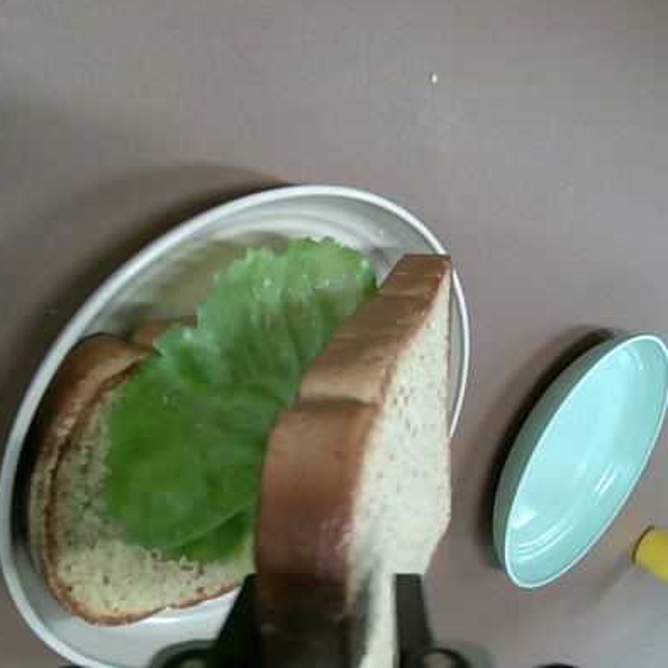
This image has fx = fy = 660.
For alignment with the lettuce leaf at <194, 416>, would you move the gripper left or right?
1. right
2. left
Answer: 2.
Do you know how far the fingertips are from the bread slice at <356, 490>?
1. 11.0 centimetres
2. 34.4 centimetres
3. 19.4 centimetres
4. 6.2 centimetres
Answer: 4.
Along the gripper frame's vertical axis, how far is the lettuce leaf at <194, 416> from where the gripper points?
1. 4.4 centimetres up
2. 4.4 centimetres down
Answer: 1.
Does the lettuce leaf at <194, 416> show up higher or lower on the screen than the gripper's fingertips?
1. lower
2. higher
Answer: 2.
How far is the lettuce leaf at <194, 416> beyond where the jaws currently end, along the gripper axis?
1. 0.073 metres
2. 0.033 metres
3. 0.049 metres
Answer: 2.
